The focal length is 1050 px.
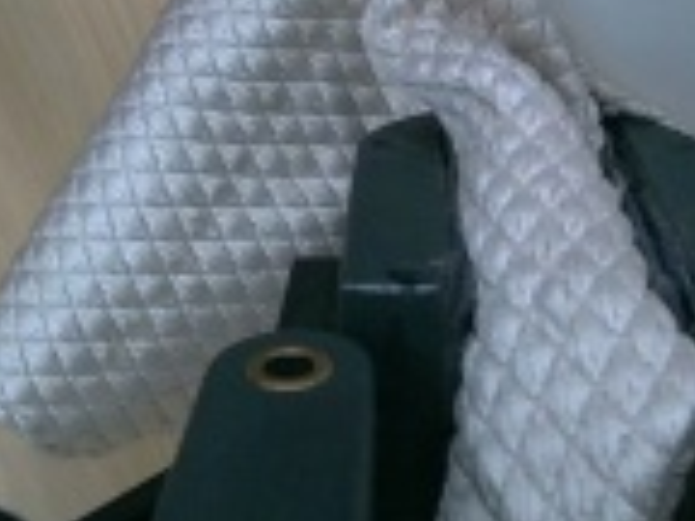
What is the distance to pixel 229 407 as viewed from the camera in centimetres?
6.8

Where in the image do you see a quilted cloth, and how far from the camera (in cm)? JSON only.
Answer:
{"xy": [243, 200], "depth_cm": 10.0}

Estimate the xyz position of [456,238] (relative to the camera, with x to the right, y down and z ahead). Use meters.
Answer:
(0.009, -0.002, 0.082)

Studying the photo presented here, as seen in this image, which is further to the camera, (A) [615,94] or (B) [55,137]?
(B) [55,137]

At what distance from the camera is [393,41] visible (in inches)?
3.61

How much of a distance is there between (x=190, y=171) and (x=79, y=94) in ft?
0.343

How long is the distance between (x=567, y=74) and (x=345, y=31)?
2.1cm

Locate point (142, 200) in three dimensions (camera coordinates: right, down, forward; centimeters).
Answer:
(-1.8, -0.6, 9.8)

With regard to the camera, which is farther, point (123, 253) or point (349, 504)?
point (123, 253)

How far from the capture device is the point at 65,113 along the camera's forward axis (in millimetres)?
192

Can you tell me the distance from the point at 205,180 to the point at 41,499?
0.076m

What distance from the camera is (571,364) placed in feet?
0.235

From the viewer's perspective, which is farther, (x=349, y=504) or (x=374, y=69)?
(x=374, y=69)

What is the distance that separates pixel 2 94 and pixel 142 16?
0.096ft

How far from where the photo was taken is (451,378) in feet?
0.253

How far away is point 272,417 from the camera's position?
6.6 cm

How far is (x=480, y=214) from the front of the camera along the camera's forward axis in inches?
3.26

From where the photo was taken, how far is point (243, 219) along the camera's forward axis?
0.330ft
